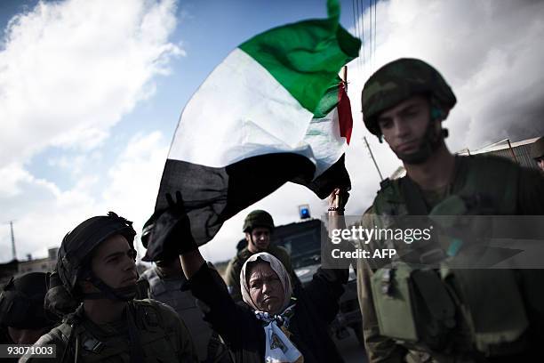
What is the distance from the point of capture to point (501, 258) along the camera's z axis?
4.58ft

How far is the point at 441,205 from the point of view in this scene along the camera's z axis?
4.88 feet

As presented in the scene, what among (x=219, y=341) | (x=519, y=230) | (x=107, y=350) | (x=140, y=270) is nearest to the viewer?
(x=519, y=230)

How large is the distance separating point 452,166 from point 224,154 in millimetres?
1142

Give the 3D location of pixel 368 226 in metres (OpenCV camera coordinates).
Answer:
(0.46, 0.21, 1.78)

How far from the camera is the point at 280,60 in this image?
80.6 inches

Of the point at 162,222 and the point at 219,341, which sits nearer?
the point at 162,222

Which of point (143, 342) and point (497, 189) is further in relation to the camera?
point (143, 342)

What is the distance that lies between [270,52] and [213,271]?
153 centimetres

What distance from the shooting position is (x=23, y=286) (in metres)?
3.26

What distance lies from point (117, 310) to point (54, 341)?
0.39m

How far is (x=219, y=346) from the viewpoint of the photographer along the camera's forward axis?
2.96 m

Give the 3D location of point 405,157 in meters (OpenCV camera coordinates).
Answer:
(0.56, -0.10, 1.56)

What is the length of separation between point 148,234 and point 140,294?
7.46 ft

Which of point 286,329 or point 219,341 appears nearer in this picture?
point 286,329

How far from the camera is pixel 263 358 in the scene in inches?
91.4

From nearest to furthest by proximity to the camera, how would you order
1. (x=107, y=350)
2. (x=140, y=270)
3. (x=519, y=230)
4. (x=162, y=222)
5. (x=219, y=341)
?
(x=519, y=230) < (x=162, y=222) < (x=107, y=350) < (x=219, y=341) < (x=140, y=270)

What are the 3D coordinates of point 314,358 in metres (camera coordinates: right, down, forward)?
(0.26, 1.11, 2.34)

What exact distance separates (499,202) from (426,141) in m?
0.35

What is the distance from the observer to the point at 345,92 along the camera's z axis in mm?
2600

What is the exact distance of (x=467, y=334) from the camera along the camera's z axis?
1453mm

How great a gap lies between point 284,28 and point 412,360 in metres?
1.73

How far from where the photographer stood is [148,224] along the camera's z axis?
2.03m
